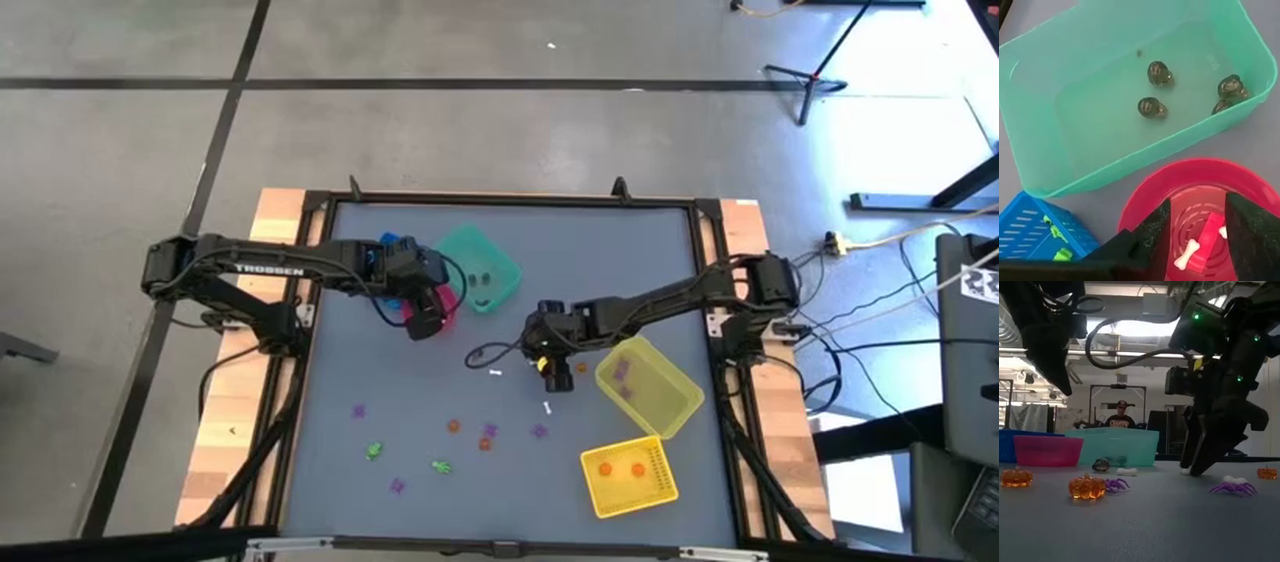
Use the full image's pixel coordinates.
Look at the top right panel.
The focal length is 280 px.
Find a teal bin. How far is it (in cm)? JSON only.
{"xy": [1025, 103], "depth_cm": 23.3}
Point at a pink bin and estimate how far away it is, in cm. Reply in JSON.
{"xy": [1265, 194], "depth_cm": 18.4}
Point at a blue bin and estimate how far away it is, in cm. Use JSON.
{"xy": [1028, 233], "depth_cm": 23.1}
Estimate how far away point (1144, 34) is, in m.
0.257
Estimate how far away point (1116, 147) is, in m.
0.252
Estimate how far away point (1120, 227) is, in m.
0.195
